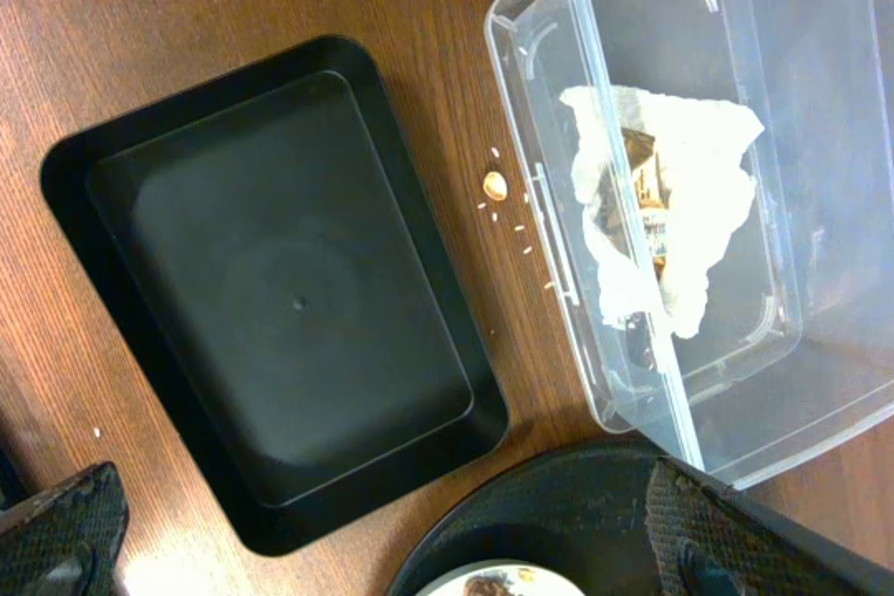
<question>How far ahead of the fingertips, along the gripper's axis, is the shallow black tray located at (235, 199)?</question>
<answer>About 251 millimeters.</answer>
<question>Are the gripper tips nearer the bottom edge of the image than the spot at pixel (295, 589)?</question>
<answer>No.</answer>
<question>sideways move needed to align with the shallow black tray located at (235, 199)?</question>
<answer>My estimate is 95 millimeters to the left.</answer>
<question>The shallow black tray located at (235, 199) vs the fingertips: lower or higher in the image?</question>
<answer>The shallow black tray located at (235, 199) is higher in the image.</answer>
